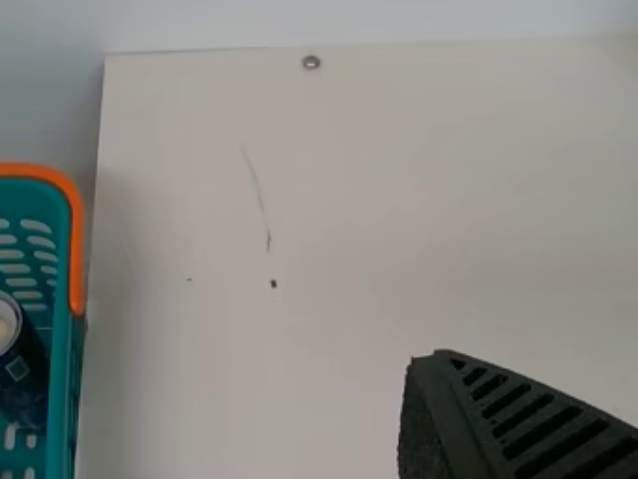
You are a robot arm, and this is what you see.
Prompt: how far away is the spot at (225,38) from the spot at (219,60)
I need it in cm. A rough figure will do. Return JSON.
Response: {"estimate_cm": 2}

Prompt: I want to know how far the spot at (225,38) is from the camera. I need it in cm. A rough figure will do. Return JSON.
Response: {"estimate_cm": 61}

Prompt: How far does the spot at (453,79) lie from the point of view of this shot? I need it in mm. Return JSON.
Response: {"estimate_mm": 609}

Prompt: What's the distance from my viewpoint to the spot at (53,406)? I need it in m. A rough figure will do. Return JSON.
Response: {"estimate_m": 0.38}

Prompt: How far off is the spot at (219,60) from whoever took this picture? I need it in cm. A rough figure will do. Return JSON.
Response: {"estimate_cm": 61}

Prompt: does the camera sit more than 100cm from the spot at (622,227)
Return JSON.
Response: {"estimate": false}

